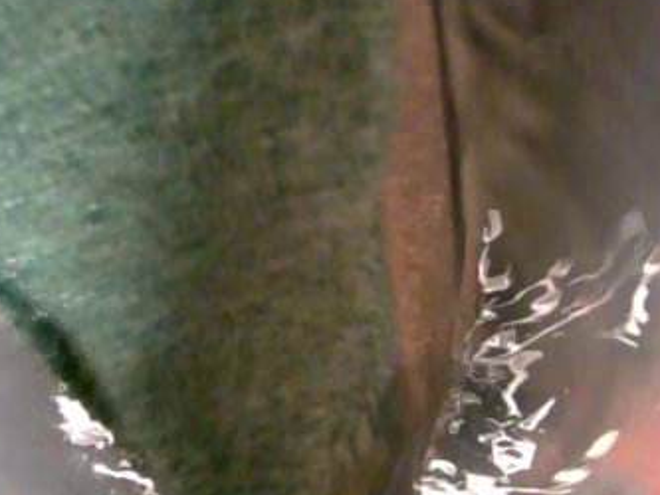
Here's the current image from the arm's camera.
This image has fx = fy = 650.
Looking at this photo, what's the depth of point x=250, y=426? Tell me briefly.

Roughly 0.077 m.

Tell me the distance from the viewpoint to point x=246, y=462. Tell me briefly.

Close to 0.077 m.

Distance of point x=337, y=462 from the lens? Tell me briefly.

0.079 m.

